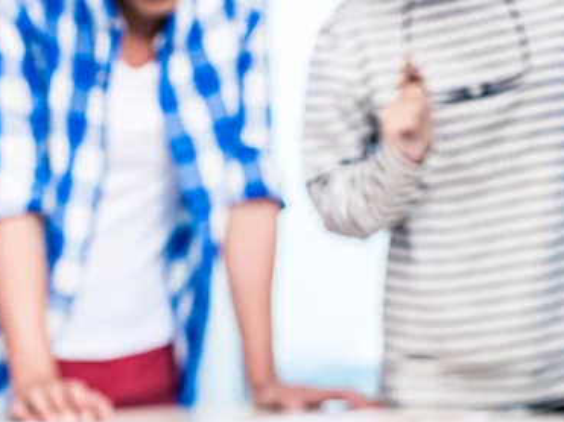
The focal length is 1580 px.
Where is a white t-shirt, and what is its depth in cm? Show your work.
Pixel: (126, 231)
Endpoints: (111, 359), (148, 64)
Apparent size = √((148 - 111)² + (359 - 64)²) = 297 px
Real size ≈ 38.0 cm
Depth = focal length · real size / apparent size = 1580 · 38.0 / 297 = 202.2 cm
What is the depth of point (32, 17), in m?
1.904
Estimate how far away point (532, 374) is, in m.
1.724
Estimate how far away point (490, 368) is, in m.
1.751
